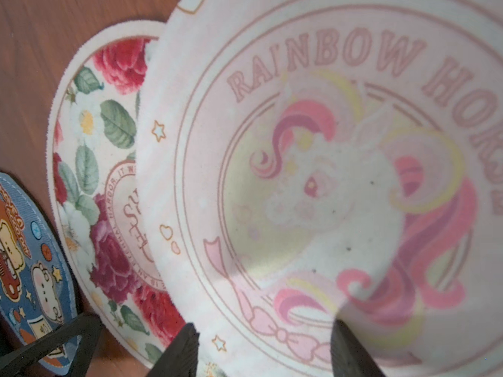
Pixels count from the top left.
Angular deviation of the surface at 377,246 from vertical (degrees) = 89
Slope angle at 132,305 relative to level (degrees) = 1
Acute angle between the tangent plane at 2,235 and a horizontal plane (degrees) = 1
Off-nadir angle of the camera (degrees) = 32
